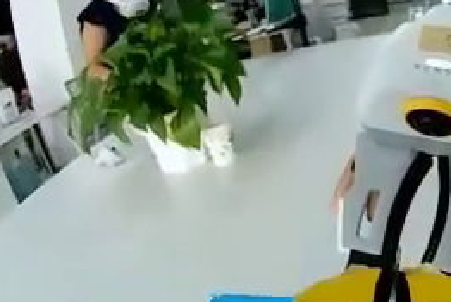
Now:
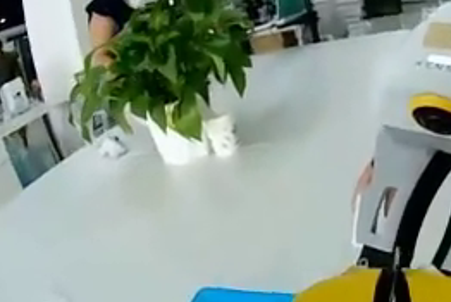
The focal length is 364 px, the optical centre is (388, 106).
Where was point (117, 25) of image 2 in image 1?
[110, 34]
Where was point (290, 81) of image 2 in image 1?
[280, 86]
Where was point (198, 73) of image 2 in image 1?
[195, 83]
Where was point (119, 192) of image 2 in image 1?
[120, 202]
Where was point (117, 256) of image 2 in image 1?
[124, 266]
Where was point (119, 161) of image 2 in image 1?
[116, 170]
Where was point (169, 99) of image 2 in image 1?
[167, 109]
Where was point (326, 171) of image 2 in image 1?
[324, 177]
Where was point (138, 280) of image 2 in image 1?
[147, 289]
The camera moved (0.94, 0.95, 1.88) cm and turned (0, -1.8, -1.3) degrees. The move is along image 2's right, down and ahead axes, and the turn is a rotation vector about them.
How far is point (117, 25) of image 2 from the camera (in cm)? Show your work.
In image 1: (110, 34)
Lens distortion: too large to triangulate
Depth ≈ 116.3 cm
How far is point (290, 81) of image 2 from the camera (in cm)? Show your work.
In image 1: (280, 86)
Lens distortion: small
Corrected for the turn = (280, 86) rotated by (0, 1.8, 1.3) degrees = (293, 84)
Shift in x = 293 − 290 = 3 px, too small to triangulate
Depth ≈ 113.4 cm
